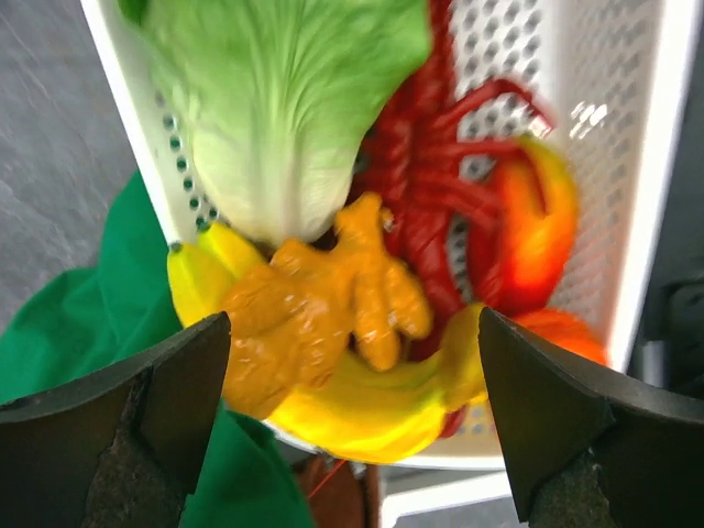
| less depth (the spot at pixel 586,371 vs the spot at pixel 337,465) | The spot at pixel 586,371 |
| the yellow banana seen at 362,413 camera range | 9.0 inches |
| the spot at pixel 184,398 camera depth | 4.2 inches |
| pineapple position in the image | Can't see any pineapple |
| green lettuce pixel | 286,99 |
